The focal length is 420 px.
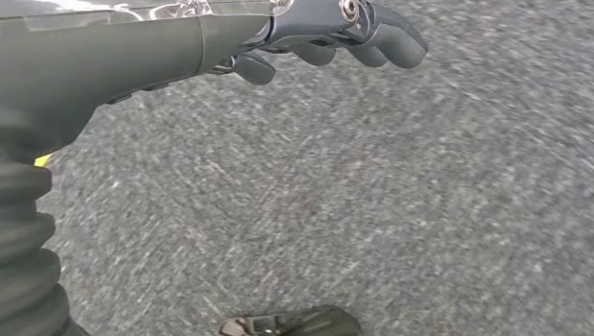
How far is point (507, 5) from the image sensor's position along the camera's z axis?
53.8cm

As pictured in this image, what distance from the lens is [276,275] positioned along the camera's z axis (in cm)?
57.2

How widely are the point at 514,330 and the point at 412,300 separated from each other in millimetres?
128

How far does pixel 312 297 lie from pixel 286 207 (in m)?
0.124

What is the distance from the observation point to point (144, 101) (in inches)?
25.70

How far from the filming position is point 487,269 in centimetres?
50.8

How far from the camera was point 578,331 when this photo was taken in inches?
18.73

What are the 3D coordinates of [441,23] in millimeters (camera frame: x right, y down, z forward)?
(203, -202, 555)

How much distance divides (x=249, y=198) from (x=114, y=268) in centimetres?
22.8

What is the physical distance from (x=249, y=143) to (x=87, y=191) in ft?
0.880

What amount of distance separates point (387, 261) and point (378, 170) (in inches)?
4.77

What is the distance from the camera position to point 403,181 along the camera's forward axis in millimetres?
546

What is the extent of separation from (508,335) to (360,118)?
33.4cm

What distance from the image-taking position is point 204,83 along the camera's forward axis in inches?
25.00

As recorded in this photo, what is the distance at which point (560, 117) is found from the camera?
0.506 metres

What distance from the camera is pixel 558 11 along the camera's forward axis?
52.1cm

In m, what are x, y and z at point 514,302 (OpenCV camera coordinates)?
(0.271, 0.168, 0.497)

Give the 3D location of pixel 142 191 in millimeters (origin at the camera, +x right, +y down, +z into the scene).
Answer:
(-229, 35, 640)
